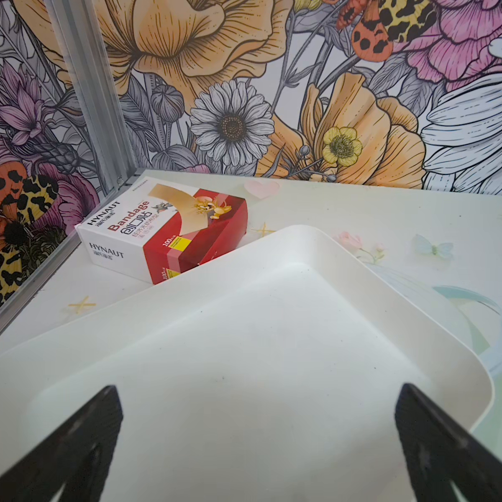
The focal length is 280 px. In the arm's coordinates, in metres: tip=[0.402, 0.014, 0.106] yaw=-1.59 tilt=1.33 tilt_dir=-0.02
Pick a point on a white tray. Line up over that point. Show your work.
White tray: pixel (260, 358)
Spot straight below the gripper: (259, 480)
Error right in the picture ≈ 0.000 m
Error up in the picture ≈ 0.070 m
Picture right, in the arm's axes = (cos(yaw), sin(yaw)) = (cos(-1.59), sin(-1.59)) = (-0.019, -1.000)
Picture up, in the arm's axes = (-sin(yaw), cos(yaw)) = (1.000, -0.019)
Move = error right * picture right + error up * picture up = 0.000 * (-0.019, -1.000) + 0.070 * (1.000, -0.019) = (0.070, -0.001) m
Goal = tip + move = (0.402, 0.014) + (0.070, -0.001) = (0.472, 0.013) m
Length of the move = sqrt(0.070^2 + (-0.001)^2) = 0.070 m
Lined up already (within 0.02 m)? 0.070 >= 0.02, so no
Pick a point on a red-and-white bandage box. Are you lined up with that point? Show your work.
Red-and-white bandage box: pixel (168, 225)
Spot straight below the gripper: (259, 480)
Error right in the picture ≈ -0.087 m
Error up in the picture ≈ 0.171 m
Picture right, in the arm's axes = (cos(yaw), sin(yaw)) = (cos(-1.59), sin(-1.59)) = (-0.019, -1.000)
Picture up, in the arm's axes = (-sin(yaw), cos(yaw)) = (1.000, -0.019)
Move = error right * picture right + error up * picture up = -0.087 * (-0.019, -1.000) + 0.171 * (1.000, -0.019) = (0.173, 0.084) m
Goal = tip + move = (0.402, 0.014) + (0.173, 0.084) = (0.575, 0.098) m
Length of the move = sqrt(0.173^2 + 0.084^2) = 0.192 m
Lined up (within 0.02 m)? 0.192 >= 0.02, so no
